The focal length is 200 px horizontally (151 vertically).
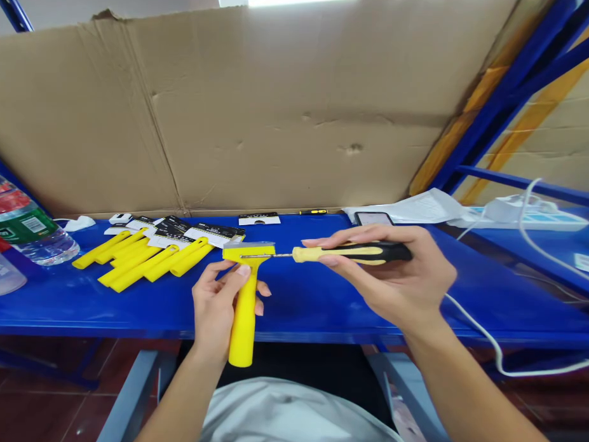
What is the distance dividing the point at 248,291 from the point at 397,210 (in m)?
0.514

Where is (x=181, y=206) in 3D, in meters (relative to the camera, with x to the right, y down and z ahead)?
(-0.331, -0.057, 0.530)

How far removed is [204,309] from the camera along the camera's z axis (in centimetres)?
23.4

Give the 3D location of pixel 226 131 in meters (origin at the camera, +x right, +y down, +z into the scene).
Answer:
(-0.146, -0.257, 0.410)

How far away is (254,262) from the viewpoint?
0.927ft

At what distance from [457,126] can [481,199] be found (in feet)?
1.067

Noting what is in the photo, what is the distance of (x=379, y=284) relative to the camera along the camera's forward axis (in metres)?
0.209

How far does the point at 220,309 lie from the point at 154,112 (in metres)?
0.503

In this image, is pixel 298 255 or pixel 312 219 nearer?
pixel 298 255

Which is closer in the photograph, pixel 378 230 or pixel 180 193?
pixel 378 230

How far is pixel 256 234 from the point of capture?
1.670ft

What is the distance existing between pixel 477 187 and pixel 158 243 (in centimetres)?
82.8

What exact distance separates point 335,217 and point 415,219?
0.186m

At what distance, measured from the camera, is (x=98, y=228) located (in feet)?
1.551

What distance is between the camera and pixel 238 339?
9.37 inches

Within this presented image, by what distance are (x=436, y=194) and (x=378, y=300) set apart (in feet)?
1.741

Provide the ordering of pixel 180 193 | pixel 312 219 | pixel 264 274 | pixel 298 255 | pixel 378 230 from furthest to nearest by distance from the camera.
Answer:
pixel 312 219
pixel 180 193
pixel 264 274
pixel 298 255
pixel 378 230

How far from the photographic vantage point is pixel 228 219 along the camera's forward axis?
61.6 centimetres

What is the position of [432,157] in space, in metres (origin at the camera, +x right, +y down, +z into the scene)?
(0.305, -0.198, 0.588)

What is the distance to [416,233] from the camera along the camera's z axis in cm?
19.4

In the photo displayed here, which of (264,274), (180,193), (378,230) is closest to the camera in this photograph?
(378,230)

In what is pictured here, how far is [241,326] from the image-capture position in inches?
9.57

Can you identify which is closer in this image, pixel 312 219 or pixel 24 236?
pixel 24 236
